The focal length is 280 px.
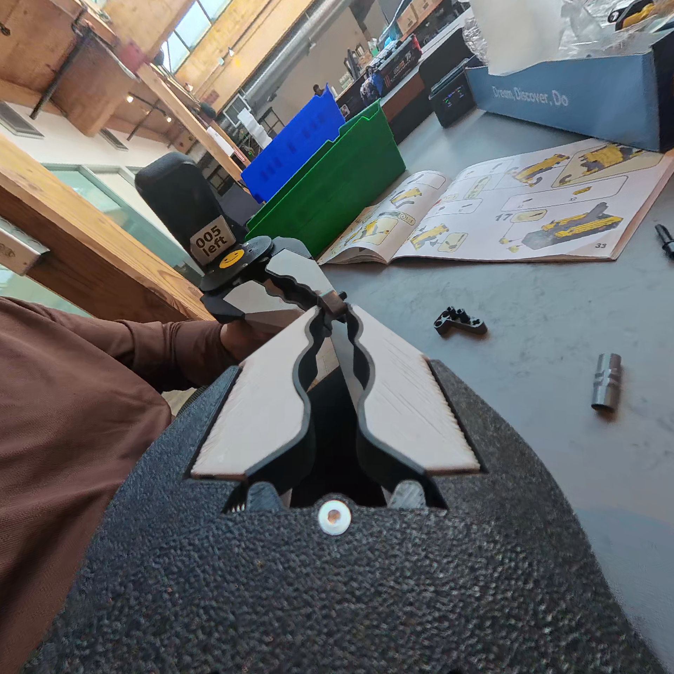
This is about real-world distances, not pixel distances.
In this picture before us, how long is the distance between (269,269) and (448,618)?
0.209 m

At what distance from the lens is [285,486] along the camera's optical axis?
0.232ft

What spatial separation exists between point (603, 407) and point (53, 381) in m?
0.397

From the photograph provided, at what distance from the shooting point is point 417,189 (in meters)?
0.319

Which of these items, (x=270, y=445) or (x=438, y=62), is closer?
(x=270, y=445)

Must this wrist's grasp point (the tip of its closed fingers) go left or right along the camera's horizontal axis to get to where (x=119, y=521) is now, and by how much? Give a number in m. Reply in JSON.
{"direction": "left", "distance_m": 0.041}

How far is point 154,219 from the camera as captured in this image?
13.177 ft

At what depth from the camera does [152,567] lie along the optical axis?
45mm

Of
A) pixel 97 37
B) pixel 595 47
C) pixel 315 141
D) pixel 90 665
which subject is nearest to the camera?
pixel 90 665

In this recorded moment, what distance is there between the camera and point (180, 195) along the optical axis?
0.208 metres

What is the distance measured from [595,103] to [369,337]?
236 millimetres

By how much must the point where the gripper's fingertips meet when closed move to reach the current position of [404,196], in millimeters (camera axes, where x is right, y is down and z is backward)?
(78, -146, -170)

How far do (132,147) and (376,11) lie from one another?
4.528 metres

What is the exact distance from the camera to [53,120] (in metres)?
3.568

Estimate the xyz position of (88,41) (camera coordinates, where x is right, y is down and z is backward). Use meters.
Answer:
(-3.041, -3.607, -3.457)

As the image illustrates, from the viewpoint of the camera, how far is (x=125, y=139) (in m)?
4.699

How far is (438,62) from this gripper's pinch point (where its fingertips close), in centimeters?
53.3

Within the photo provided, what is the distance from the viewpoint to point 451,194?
0.281 metres

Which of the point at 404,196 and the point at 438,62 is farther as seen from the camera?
the point at 438,62

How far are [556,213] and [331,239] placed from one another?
13.54 inches

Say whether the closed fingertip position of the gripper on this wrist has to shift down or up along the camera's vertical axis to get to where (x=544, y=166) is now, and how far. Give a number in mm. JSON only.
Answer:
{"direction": "up", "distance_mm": 122}

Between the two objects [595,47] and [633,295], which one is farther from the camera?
[595,47]

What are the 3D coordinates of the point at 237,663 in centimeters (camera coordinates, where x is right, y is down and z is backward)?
(-1.3, 4.3, -3.7)

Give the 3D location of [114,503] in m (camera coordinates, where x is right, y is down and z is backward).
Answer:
(-0.045, 0.034, -0.057)

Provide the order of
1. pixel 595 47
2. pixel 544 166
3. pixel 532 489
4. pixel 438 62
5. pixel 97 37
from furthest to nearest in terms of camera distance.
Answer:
pixel 97 37 → pixel 438 62 → pixel 544 166 → pixel 595 47 → pixel 532 489

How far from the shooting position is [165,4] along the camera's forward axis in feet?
11.635

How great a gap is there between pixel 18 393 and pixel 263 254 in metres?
0.236
